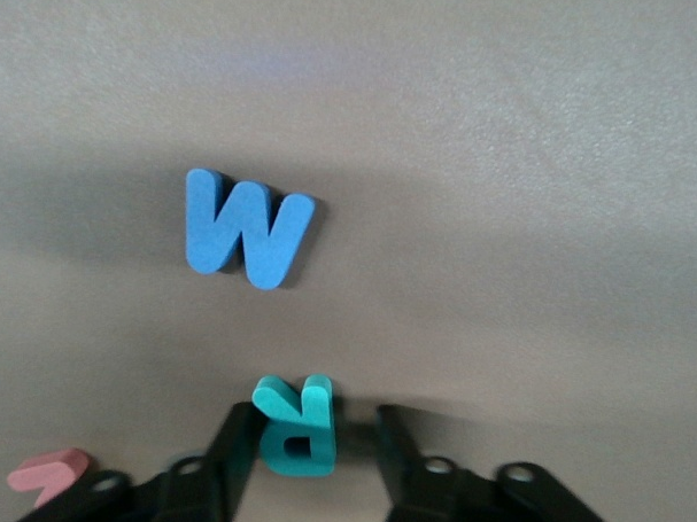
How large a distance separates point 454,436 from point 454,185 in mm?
86

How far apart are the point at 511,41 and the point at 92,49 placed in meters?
0.123

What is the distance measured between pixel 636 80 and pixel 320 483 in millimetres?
165

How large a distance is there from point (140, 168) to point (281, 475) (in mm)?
116

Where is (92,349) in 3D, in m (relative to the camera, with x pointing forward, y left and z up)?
(0.152, 0.089, -0.031)

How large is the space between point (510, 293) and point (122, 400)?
138 mm

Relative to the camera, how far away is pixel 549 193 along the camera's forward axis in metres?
0.135

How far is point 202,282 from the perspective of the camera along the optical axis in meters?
0.145

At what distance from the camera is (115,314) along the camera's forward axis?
0.488 ft

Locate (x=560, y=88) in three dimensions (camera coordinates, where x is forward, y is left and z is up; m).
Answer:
(0.129, -0.062, 0.050)

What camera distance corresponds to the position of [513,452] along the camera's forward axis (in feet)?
0.504

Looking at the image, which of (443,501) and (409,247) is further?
(409,247)

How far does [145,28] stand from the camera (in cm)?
13.0

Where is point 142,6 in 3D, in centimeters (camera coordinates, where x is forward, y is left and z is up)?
(12.8, 6.0, 7.4)

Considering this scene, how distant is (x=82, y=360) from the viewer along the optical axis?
153 mm

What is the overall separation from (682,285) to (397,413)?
0.099m

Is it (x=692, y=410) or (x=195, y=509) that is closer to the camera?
(x=195, y=509)

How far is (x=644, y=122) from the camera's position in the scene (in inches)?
5.09

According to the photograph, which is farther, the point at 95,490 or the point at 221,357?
the point at 221,357

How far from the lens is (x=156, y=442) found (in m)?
0.159

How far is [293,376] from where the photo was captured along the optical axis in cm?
15.1
